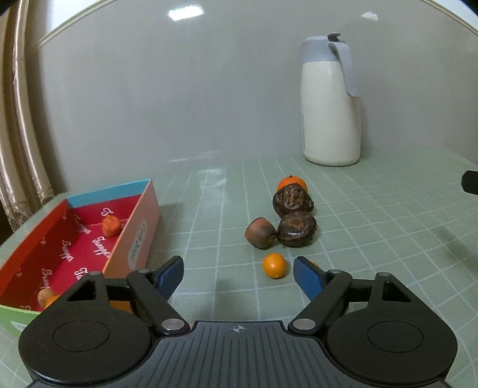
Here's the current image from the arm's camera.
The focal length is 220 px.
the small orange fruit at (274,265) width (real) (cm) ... 2.1
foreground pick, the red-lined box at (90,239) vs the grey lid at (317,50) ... red-lined box
